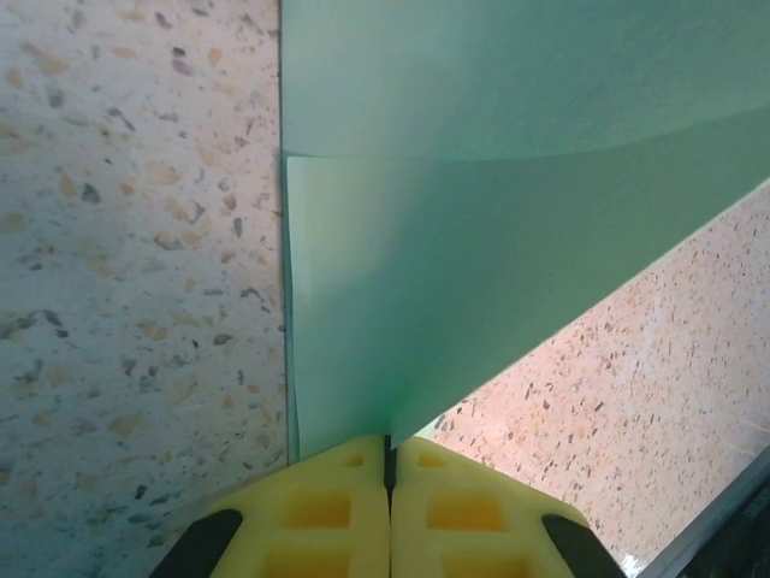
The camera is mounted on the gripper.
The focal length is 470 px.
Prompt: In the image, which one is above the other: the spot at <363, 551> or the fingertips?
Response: the fingertips

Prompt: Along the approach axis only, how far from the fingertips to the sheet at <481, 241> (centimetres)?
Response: 3.4 centimetres

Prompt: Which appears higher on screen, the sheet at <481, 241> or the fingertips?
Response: the sheet at <481, 241>

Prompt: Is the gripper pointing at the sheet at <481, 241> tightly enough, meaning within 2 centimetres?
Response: no

